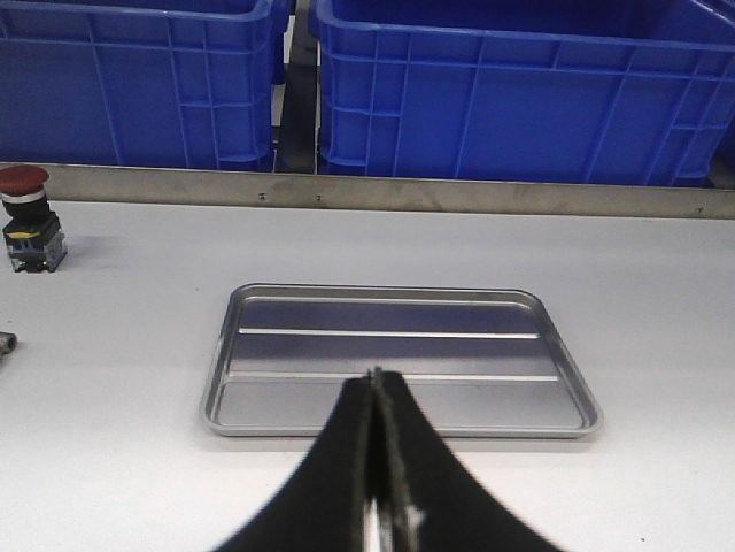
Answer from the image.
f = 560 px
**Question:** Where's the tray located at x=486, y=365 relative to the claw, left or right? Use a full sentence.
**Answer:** In the photo, the tray located at x=486, y=365 is found to the right of the gripper.

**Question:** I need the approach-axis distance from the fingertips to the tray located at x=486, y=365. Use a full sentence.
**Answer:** Looking down the gripper's axis, the fingertips are behind the tray located at x=486, y=365 by 23.8 cm.

